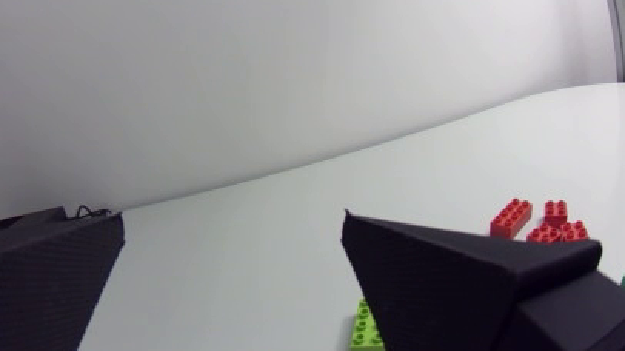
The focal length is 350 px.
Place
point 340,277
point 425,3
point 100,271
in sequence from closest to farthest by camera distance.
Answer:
1. point 100,271
2. point 340,277
3. point 425,3

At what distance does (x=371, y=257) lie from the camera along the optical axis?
0.099 meters

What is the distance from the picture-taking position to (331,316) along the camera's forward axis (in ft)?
1.103

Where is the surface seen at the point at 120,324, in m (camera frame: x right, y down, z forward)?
(-0.221, 0.192, 0.356)

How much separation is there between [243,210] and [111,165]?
1.196 ft

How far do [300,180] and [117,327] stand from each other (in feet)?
1.504

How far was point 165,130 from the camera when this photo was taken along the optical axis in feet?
2.387

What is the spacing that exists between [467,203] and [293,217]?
0.275 meters

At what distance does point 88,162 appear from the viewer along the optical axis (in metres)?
0.712

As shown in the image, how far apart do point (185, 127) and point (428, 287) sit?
74.1 centimetres

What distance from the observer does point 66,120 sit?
667mm

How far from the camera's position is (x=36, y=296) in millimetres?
54

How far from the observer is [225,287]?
1.367 feet

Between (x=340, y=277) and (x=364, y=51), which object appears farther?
(x=364, y=51)

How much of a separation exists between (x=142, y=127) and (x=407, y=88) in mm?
631

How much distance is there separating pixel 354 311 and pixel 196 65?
1.958ft

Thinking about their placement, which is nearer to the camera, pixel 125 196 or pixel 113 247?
pixel 113 247

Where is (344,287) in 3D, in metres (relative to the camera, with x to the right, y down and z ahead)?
(0.039, 0.124, 0.377)

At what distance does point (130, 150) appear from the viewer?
72.5 centimetres

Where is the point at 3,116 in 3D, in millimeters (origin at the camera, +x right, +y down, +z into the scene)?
(-768, -130, 617)

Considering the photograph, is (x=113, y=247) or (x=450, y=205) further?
(x=450, y=205)

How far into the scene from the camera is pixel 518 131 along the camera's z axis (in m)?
0.658

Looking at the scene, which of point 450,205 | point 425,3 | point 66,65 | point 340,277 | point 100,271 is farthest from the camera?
point 425,3
